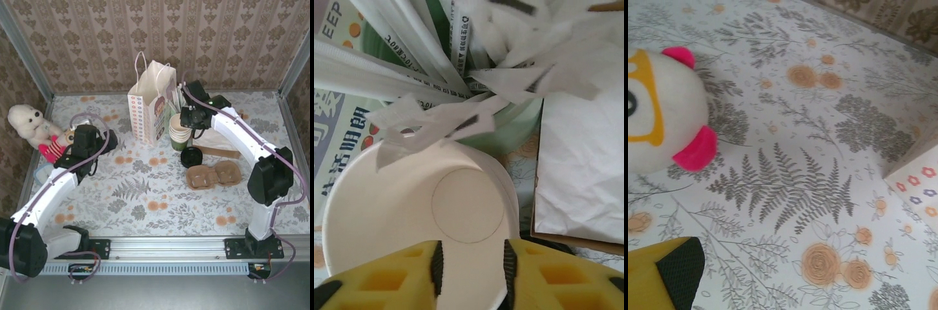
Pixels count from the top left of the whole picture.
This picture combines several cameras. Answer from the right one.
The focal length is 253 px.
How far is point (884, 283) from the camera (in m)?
0.264
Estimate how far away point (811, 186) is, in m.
0.286
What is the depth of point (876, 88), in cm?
37.6
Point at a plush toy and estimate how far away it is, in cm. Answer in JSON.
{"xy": [649, 109], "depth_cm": 18.8}
